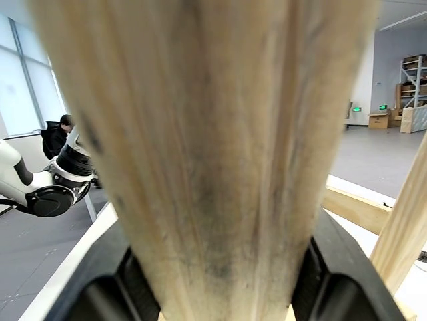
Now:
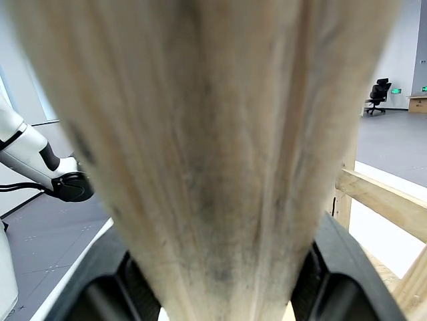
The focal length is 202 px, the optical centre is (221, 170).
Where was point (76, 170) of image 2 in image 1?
[51, 183]
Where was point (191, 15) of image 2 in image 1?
on the gripper
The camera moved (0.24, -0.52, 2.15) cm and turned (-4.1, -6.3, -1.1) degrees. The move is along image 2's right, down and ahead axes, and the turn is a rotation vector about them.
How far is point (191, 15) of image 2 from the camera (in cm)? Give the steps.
In image 1: it moves with the camera, so can't triangulate
Estimated depth ~ 3.8 cm
